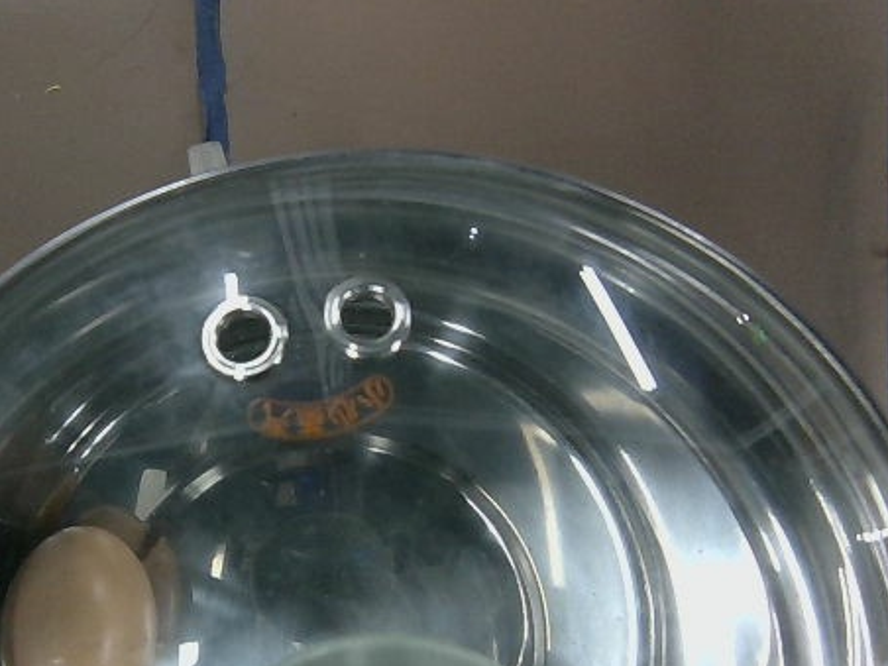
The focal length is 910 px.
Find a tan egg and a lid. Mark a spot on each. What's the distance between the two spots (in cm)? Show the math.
Tan egg: pixel (79, 617), depth ≈ 24.1 cm
Lid: pixel (405, 309), depth ≈ 21.9 cm
Difference across the image ≈ 11.5 cm
Depth difference = 24.1 − 21.9 = 2.2 cm
Straight-line distance = √(difference across the image² + depth difference²) = √(11.5² + 2.2²) = 11.7 cm
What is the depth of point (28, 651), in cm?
23.7
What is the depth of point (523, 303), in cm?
20.6
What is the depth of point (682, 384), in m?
0.201
